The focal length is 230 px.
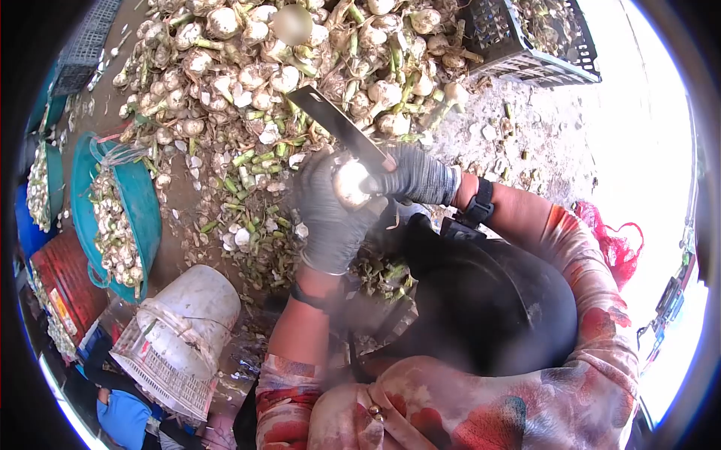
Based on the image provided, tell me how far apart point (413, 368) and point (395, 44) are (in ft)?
1.50

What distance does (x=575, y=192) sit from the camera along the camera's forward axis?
0.53 metres

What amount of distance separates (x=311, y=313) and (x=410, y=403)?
17.8 cm

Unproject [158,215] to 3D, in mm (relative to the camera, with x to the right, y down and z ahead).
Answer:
(-577, -38, 464)

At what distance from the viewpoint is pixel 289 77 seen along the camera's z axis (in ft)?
1.03

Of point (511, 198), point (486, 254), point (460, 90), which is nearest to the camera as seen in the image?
point (486, 254)

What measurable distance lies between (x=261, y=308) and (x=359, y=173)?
1.816ft

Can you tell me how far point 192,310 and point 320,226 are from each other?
16.65 inches

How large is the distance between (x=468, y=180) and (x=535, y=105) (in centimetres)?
45.4

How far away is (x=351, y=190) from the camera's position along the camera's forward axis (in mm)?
278

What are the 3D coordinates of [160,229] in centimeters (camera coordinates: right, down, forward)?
(-58.9, -0.1, 48.1)

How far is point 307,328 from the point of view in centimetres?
28.7

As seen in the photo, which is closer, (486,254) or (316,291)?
(486,254)

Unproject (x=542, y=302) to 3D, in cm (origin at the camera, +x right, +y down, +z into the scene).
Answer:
(13.5, 5.6, 12.8)

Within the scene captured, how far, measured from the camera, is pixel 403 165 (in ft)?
0.93

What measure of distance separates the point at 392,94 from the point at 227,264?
598 millimetres

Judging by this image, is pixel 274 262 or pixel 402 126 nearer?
pixel 402 126

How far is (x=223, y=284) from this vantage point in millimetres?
551

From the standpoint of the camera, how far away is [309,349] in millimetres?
290

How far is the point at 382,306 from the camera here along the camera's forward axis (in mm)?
645

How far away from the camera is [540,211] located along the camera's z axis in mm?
235

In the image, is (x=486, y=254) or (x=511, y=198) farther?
(x=511, y=198)

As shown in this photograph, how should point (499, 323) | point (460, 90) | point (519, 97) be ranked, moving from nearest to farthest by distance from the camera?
point (499, 323)
point (460, 90)
point (519, 97)
